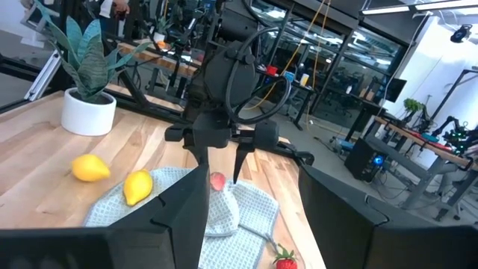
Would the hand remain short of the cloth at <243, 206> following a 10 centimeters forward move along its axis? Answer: Yes.
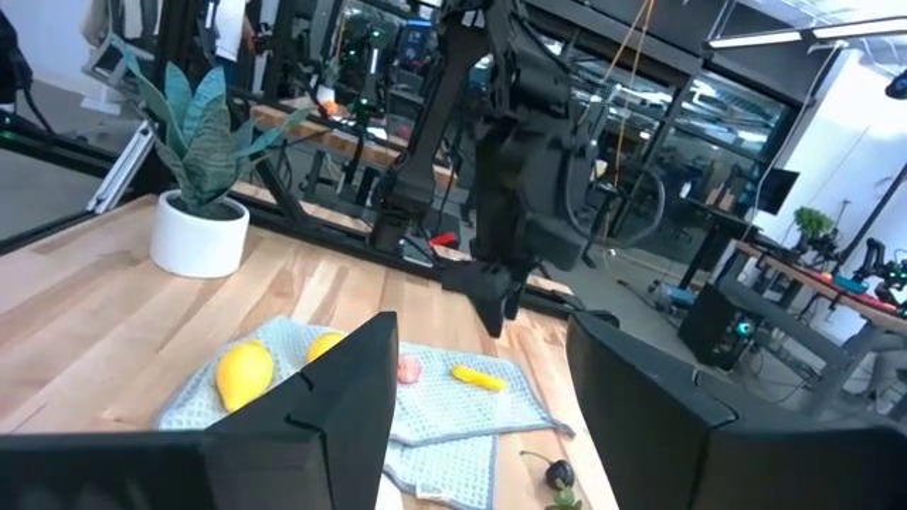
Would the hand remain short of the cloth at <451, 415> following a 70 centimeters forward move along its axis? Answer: No.
